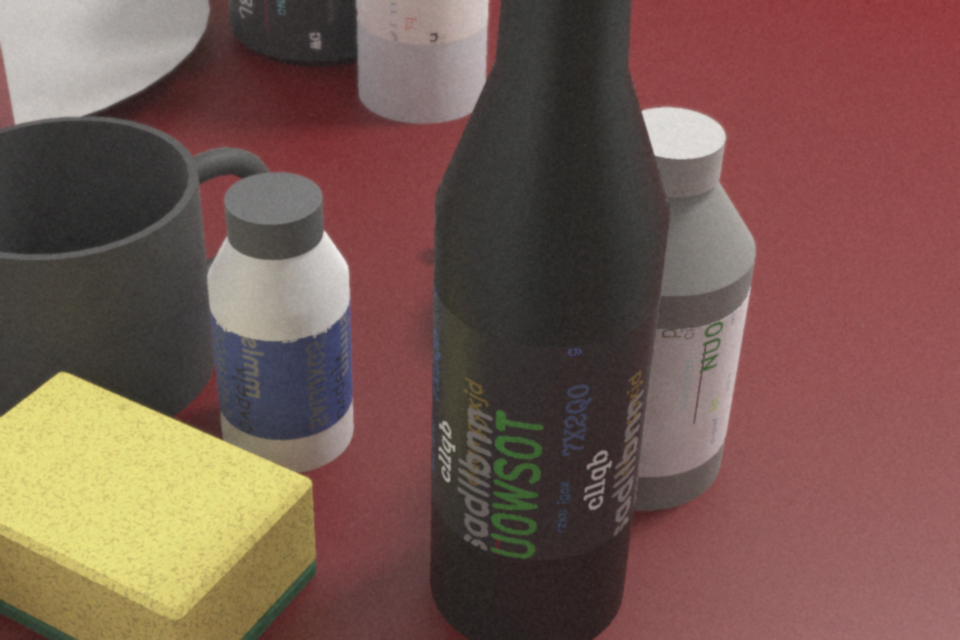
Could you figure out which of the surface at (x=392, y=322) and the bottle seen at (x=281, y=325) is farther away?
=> The surface at (x=392, y=322) is more distant.
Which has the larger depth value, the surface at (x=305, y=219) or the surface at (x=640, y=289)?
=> The surface at (x=305, y=219), by depth.
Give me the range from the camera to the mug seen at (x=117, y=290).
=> 47.9 cm.
